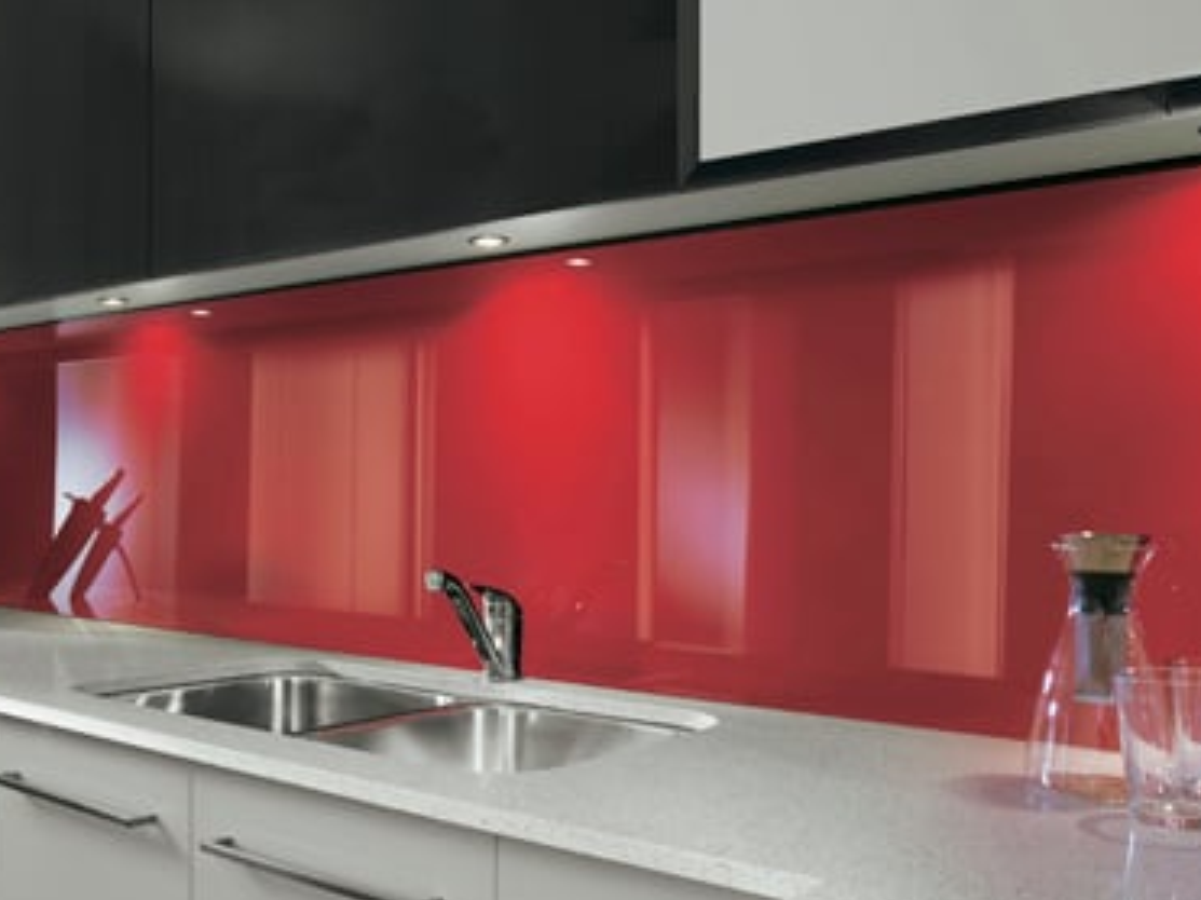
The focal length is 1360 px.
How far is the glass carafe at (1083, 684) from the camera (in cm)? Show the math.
Edges: (1109, 532), (1078, 800)
Physical size ≈ 27.5 cm
Size in pixels = √((1109 − 1078)² + (800 − 532)²) = 270 px
Distance from the camera = focal length × physical size ÷ size in pixels = 1360 × 27.5 ÷ 270 = 138.5 cm
